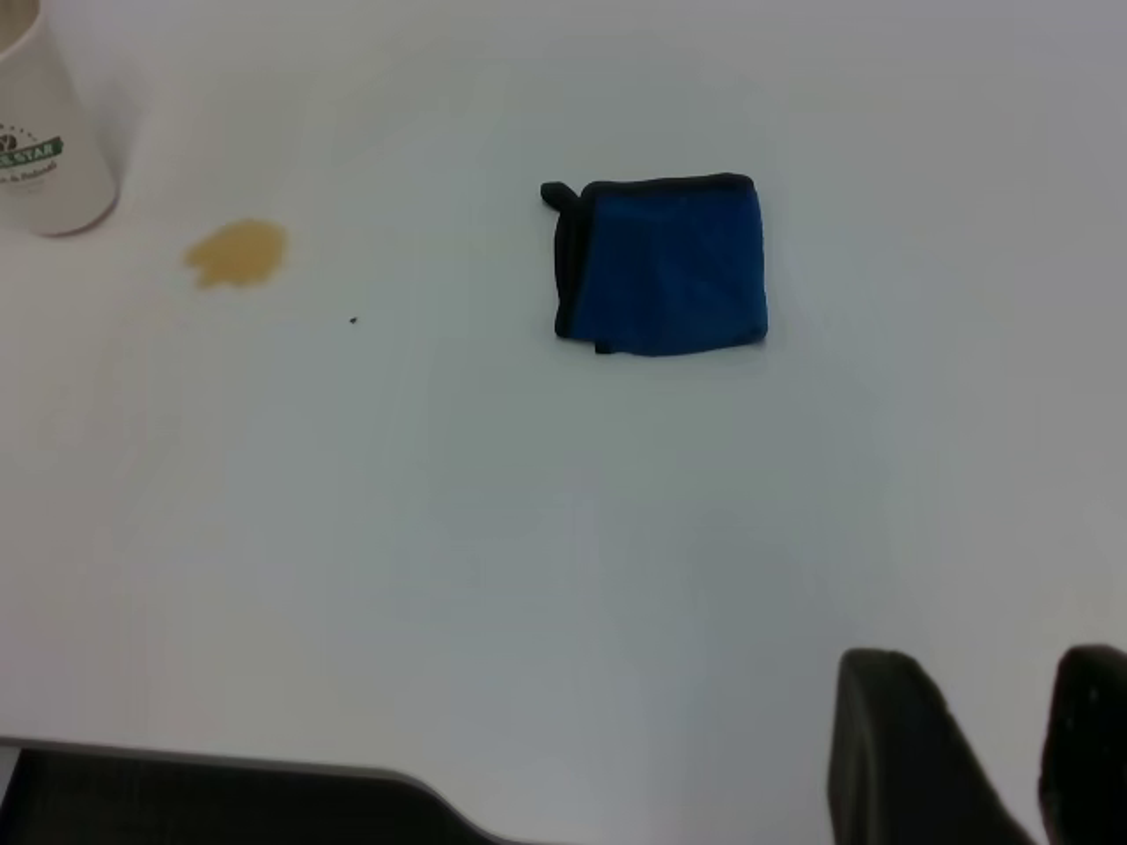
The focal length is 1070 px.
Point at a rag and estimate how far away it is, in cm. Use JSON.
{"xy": [670, 266], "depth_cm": 58.7}
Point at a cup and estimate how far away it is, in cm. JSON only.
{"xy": [46, 148], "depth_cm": 55.9}
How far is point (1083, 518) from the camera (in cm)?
51.7
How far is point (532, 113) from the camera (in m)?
0.663
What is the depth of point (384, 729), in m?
0.481
